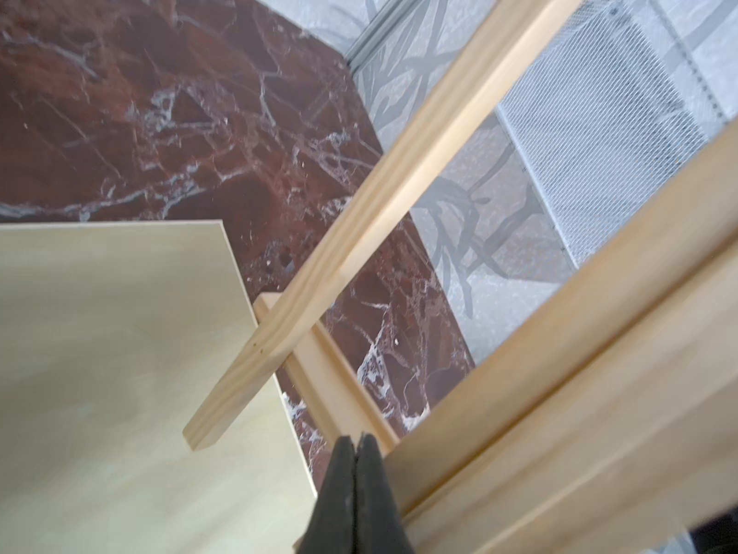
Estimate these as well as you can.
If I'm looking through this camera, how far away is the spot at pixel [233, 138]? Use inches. 13.0 in
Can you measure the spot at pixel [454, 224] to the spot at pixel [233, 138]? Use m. 0.439 m
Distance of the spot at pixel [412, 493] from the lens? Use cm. 8.7 cm
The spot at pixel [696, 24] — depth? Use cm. 42.0 cm
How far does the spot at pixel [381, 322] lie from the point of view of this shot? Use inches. 16.0 in
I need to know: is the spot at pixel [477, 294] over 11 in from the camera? Yes
